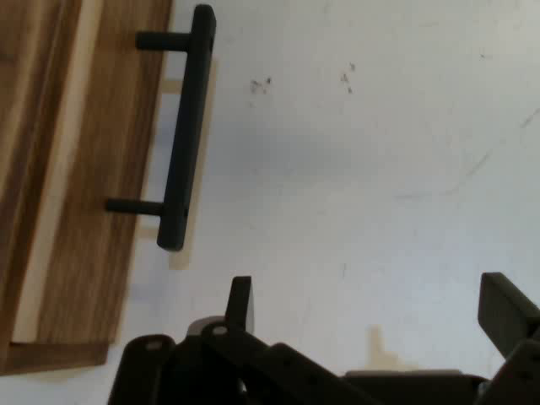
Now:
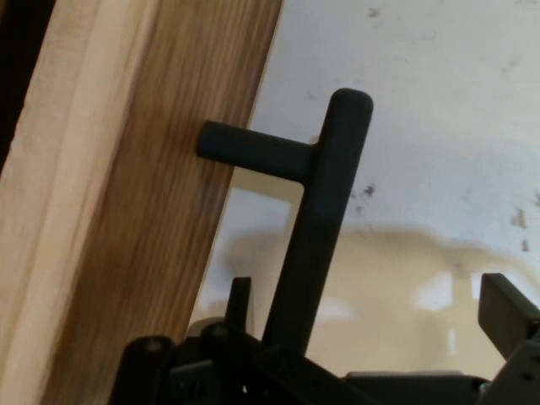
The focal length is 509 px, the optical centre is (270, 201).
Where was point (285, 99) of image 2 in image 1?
[217, 43]
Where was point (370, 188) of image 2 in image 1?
[269, 79]
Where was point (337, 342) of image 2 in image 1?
[264, 159]
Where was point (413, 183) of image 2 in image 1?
[290, 72]
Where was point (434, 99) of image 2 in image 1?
[294, 30]
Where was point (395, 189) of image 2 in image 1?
[282, 77]
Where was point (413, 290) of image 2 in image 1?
[299, 124]
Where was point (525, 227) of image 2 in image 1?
[348, 81]
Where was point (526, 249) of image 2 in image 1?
[351, 91]
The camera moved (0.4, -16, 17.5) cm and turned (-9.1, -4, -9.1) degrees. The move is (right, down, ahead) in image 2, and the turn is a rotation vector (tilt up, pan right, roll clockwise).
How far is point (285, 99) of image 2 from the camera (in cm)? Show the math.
Match in image 1: (217, 43)
Lens distortion: small
Without the rotation = (217, 43) rotated by (9.1, 4, 9.1) degrees = (284, -54)
Parallax in y = -54 − 99 = -153 px
Pixels from centre = -54 − 201 = -255 px
Depth = (focal length × move down − pixels from centre × move ahead) ÷ parallax = (509 × (-16) − (-255) × 17.5) ÷ (-153) = (-8144 − (-4462.5)) ÷ (-153) = -3681.5 ÷ (-153) = 24.1 cm
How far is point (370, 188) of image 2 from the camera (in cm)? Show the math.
Match in image 1: (269, 79)
Lens distortion: small
Without the rotation = (269, 79) rotated by (9.1, 4, 9.1) degrees = (333, -7)
Parallax in y = -7 − 188 = -195 px
Pixels from centre = -7 − 201 = -208 px
Depth = (focal length × move down − pixels from centre × move ahead) ÷ parallax = (509 × (-16) − (-208) × 17.5) ÷ (-195) = (-8144 − (-3640)) ÷ (-195) = -4504 ÷ (-195) = 23.1 cm
